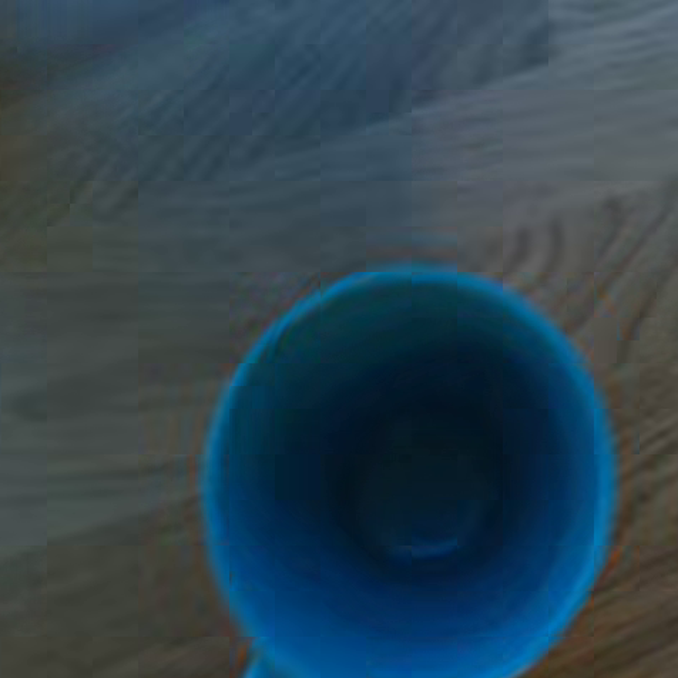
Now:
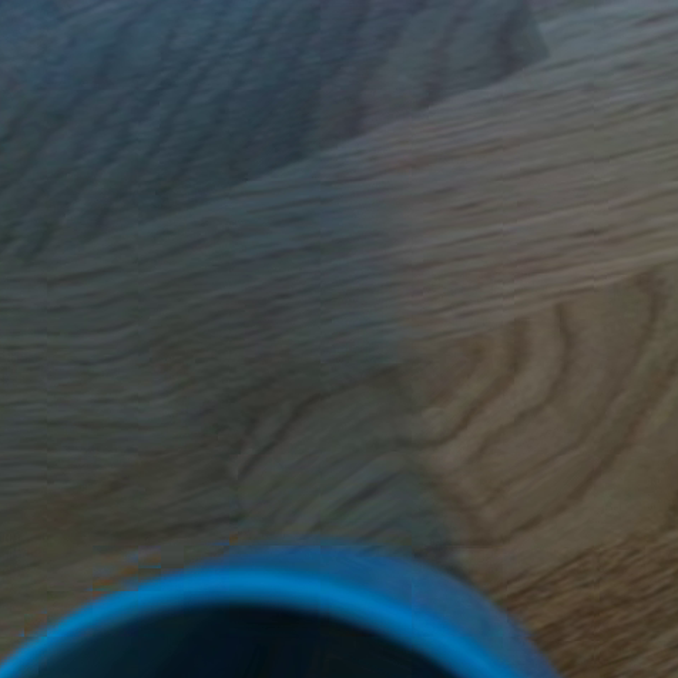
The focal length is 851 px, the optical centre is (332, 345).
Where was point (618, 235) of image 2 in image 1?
[597, 176]
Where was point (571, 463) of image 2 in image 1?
[552, 322]
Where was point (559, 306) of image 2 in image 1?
[553, 220]
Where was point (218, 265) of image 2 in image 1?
[331, 183]
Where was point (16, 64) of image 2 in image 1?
[214, 51]
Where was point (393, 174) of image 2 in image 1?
[450, 129]
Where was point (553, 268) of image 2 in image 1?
[551, 195]
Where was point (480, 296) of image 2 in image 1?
[501, 211]
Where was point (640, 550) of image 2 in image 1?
[594, 381]
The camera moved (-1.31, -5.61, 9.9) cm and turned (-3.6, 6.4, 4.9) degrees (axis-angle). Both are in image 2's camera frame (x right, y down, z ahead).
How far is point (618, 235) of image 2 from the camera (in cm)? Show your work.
Match in image 1: (597, 176)
Lens distortion: small
Corrected for the turn = (597, 176) rotated by (3.6, -6.4, -4.9) degrees = (482, 107)
Shift in x = 482 - 618 = -136 px
Pixels from centre = 482 - 332 = 150 px
Depth = (focal length × move right - pixels from centre × move ahead) / shift = (851 × (-1.31) - 150 × 9.9) / (-136) = (-1114.81 - 1485) / (-136) = -2599.81 / (-136) = 19.1 cm
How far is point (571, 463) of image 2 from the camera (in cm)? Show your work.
Match in image 1: (552, 322)
Lens distortion: small
Corrected for the turn = (552, 322) rotated by (3.6, -6.4, -4.9) degrees = (449, 255)
Shift in y = 255 - 463 = -208 px
Pixels from centre = 255 - 345 = -90 px
Depth = (focal length × move down - pixels from centre × move ahead) / shift = (851 × (-5.61) - (-90) × 9.9) / (-208) = (-4774.11 - (-891)) / (-208) = -3883.11 / (-208) = 18.7 cm
